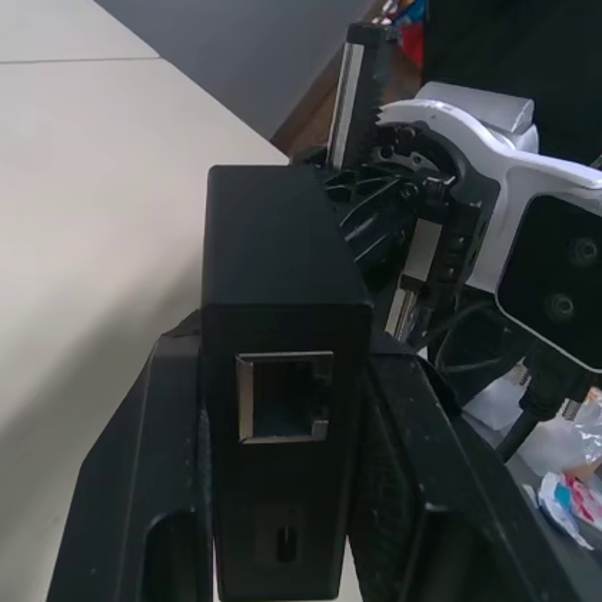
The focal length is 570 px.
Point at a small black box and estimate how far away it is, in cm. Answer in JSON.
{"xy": [279, 369], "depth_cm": 6.9}
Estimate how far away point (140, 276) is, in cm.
30.3
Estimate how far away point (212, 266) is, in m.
0.075
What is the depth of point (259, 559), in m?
0.082
